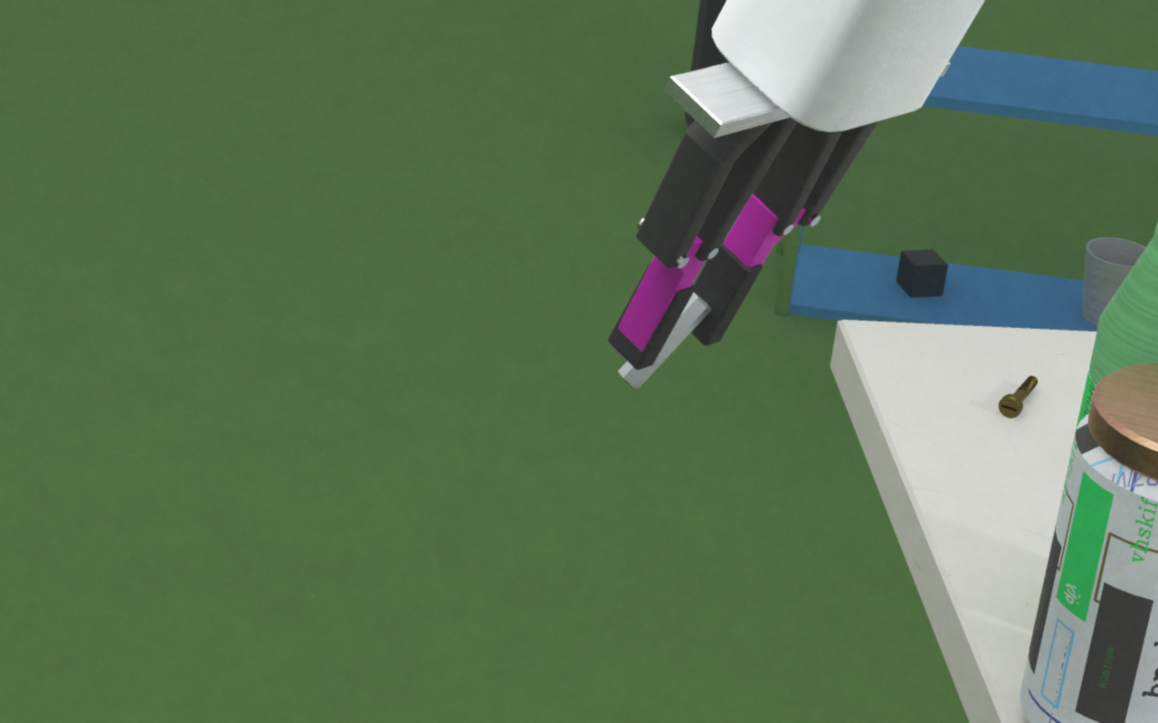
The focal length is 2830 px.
d(point (801, 262), the bolt located at (1015, 400)) ... 1.77 metres
the bolt located at (1015, 400)/point (609, 709) farther from lens ... Point (609, 709)
point (801, 262) distance from lens ... 3.12 metres
